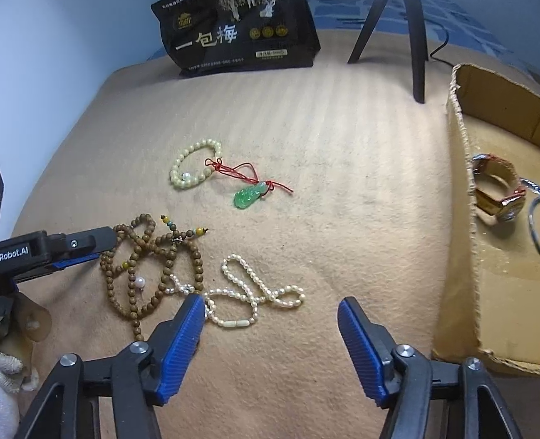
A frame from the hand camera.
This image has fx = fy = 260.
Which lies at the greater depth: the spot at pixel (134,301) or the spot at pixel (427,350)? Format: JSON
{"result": "spot at pixel (134,301)"}
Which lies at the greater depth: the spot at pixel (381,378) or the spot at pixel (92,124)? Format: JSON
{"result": "spot at pixel (92,124)"}
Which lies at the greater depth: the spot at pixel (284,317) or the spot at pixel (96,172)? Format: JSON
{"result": "spot at pixel (96,172)"}
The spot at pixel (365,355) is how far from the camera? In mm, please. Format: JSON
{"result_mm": 76}
